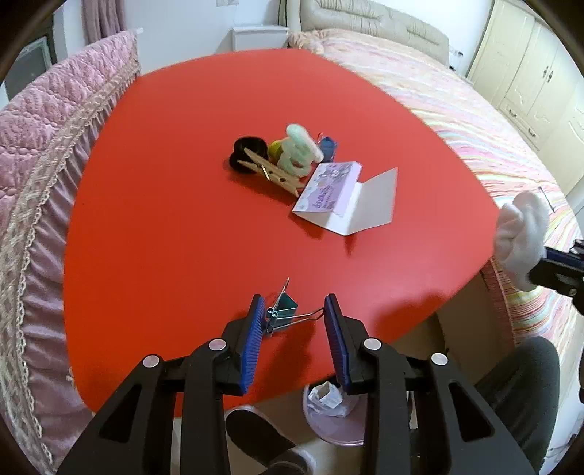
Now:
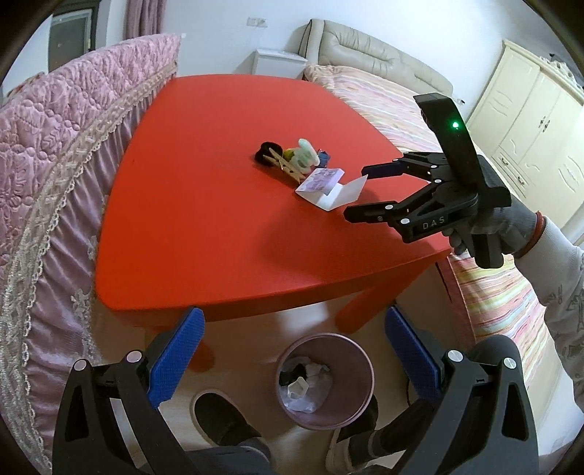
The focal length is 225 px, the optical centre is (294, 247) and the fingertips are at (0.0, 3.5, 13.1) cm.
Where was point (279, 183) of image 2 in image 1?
[267, 200]
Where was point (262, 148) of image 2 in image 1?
[237, 148]
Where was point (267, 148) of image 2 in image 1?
[243, 148]
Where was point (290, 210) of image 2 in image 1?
[288, 244]
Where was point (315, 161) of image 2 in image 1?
[316, 157]
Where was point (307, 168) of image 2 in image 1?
[306, 167]
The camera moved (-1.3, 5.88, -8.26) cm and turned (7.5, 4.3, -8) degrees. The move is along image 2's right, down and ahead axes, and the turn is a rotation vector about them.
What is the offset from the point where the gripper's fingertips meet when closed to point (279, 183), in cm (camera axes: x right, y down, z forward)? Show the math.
In image 1: (267, 200)
Lens distortion: small
Without the rotation = (267, 200) rotated by (-7.5, -4.3, 8) degrees = (255, 225)
Disparity in y = 225 − 183 = 42 px
Pixels from centre = 225 − 247 = -22 px
Depth = (focal length × move down − pixels from centre × move ahead) / disparity = (225 × 5.88 − (-22) × (-8.26)) / 42 = (1323 − 181.72) / 42 = 1141.28 / 42 = 27.2 cm
Right of the camera ≈ -1.9 cm
Down from the camera ≈ -7.9 cm
From the fingertips = (right, down, depth) − fingertips = (-1.9, -7.9, 27.2) − (0.0, 3.5, 13.1) = (-1.9, -11.4, 14.1) cm
Between the fingers? no
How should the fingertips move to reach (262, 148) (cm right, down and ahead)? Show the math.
In image 1: (237, 148)
Lens distortion: small
Without the rotation = (237, 148) rotated by (-7.5, -4.3, 8) degrees = (234, 172)
Disparity in x = 234 − 262 = -28 px
Pixels from centre = 234 − 294 = -60 px
Depth = (focal length × move right − pixels from centre × move ahead) / disparity = (225 × (-1.3) − (-60) × (-8.26)) / (-28) = (-292.5 − 495.6) / (-28) = -788.1 / (-28) = 28.1 cm
Right of the camera ≈ -4.3 cm
Down from the camera ≈ -13.4 cm
From the fingertips = (right, down, depth) − fingertips = (-4.3, -13.4, 28.1) − (0.0, 3.5, 13.1) = (-4.3, -16.9, 15.0) cm
Between the fingers? no
